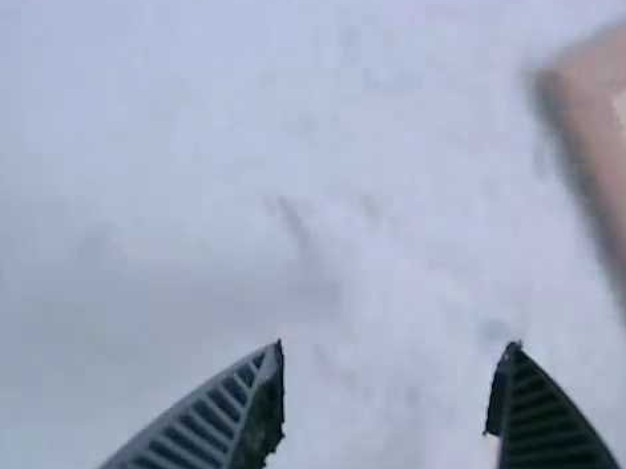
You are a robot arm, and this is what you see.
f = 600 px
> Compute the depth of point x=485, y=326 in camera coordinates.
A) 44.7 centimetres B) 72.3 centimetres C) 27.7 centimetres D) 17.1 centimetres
D
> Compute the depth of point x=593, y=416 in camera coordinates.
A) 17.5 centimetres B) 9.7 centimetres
A
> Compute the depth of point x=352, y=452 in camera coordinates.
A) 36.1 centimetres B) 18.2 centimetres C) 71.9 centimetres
B
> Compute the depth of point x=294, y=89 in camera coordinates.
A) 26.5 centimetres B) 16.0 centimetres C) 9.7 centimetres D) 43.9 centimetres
B
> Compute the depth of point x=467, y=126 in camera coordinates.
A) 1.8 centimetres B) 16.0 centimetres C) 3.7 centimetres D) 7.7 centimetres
B
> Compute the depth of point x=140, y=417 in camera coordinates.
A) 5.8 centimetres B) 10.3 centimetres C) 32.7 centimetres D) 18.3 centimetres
D
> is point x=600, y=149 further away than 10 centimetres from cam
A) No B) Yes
B
